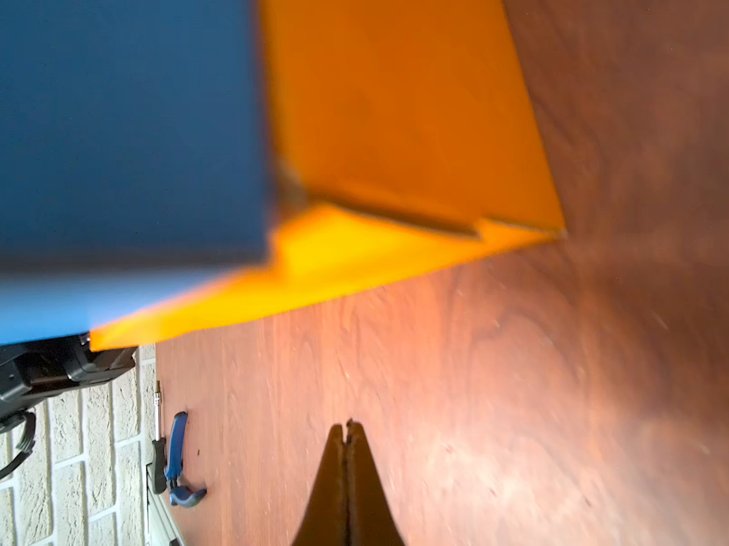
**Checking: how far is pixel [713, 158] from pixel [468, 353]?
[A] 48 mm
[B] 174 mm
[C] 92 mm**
C

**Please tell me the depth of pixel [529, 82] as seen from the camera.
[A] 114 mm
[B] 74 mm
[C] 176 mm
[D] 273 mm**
A

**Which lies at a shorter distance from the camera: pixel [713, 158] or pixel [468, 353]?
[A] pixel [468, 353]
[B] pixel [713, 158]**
B

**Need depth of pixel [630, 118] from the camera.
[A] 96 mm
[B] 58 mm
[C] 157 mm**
A

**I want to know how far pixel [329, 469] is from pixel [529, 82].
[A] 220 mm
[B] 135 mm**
B

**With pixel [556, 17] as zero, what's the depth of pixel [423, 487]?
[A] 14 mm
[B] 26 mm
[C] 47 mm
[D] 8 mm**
C

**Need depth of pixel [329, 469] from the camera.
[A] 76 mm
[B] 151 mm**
A

